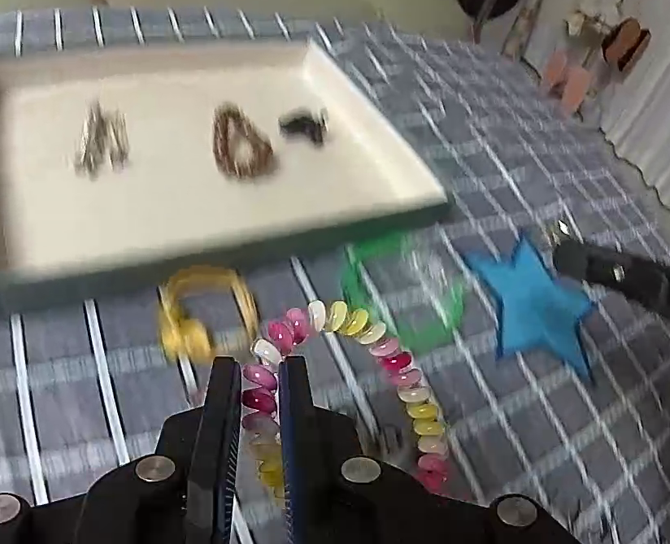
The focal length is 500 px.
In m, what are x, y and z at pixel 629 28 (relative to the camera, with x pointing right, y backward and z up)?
(1.328, -1.724, 1.011)

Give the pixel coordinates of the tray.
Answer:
(28,269)

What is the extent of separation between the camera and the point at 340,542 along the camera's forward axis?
69 mm

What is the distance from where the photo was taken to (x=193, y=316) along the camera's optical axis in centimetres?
24.5

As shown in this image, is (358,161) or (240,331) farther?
(358,161)

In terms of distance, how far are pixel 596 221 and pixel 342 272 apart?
0.297 m

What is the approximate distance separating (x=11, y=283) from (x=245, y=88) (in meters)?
0.266

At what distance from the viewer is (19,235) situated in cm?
23.3

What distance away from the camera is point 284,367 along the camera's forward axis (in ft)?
0.389

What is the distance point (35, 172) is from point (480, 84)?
49.9 cm

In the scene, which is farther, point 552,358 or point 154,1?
point 154,1

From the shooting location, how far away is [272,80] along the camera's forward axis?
1.344 feet

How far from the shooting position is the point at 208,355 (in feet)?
0.753

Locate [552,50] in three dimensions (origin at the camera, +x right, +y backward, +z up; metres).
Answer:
(1.158, -2.235, 1.103)

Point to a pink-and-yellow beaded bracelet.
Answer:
(368,336)

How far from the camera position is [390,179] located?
370 mm

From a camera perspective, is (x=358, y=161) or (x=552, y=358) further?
(x=358, y=161)

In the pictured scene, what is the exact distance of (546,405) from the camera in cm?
28.6

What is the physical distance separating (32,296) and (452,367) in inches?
8.85
